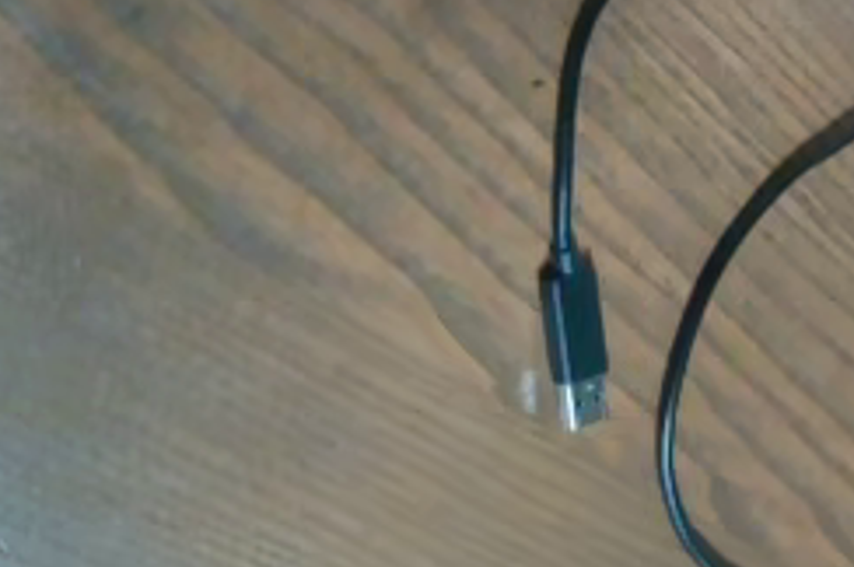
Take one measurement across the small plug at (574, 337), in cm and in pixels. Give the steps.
True size ≈ 4.7 cm
Edges: (563, 252), (587, 425)
Apparent size = √((587 − 563)² + (425 − 252)²) = 175 px
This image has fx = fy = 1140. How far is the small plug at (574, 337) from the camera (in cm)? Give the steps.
Depth = focal length × true size / apparent size = 1140 × 4.7 / 175 = 30.6 cm
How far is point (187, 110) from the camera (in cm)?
23.5
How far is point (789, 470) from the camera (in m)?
0.341
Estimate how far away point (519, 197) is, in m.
0.279
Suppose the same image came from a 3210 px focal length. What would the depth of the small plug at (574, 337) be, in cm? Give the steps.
Depth = focal length × true size / apparent size = 3210 × 4.7 / 175 = 86.2 cm
